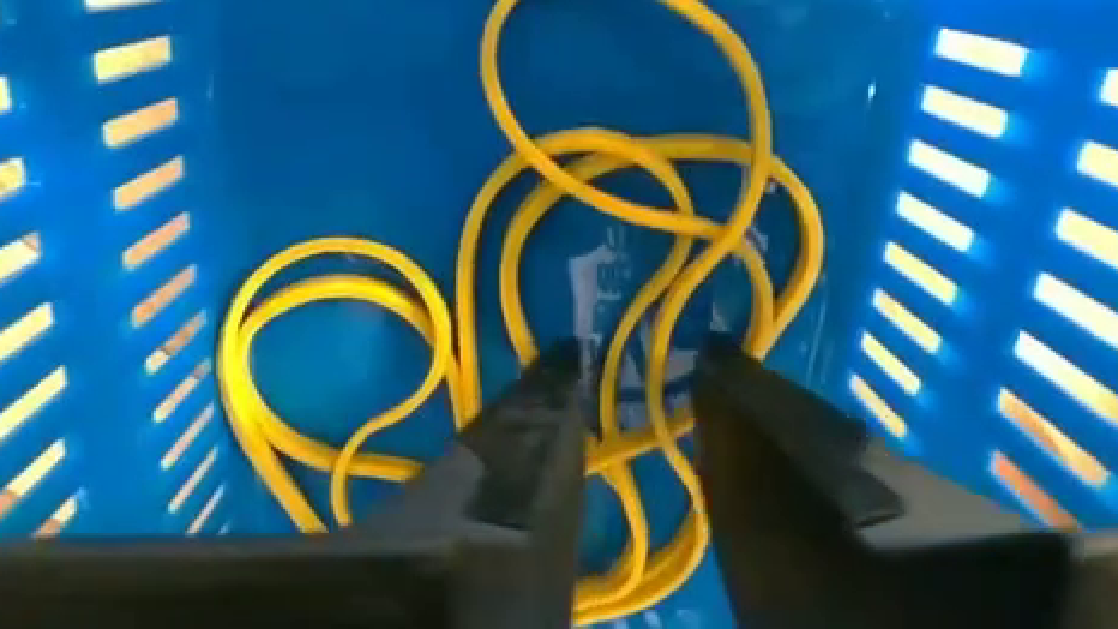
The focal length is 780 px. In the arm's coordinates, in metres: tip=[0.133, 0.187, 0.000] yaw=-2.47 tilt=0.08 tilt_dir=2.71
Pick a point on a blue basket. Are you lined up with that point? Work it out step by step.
Blue basket: at (8, 164)
Going straight down, the gripper lands at: (647, 354)
Offset right in the picture ≈ -0.060 m
Offset up in the picture ≈ 0.040 m
Picture right, in the arm's axes = (cos(yaw), sin(yaw)) = (cos(-2.47), sin(-2.47)) = (-0.783, -0.622)
Picture up, in the arm's axes = (-sin(yaw), cos(yaw)) = (0.622, -0.783)
Move = offset right × picture right + offset up × picture up = -0.060 × (-0.783, -0.622) + 0.040 × (0.622, -0.783) = (0.072, 0.006) m
New position = tip + move = (0.133, 0.187) + (0.072, 0.006) = (0.205, 0.193) m
Length of the move = √(0.072² + 0.006²) = 0.072 m
Lined up (within 0.02 m)? 0.072 ≥ 0.02, so no
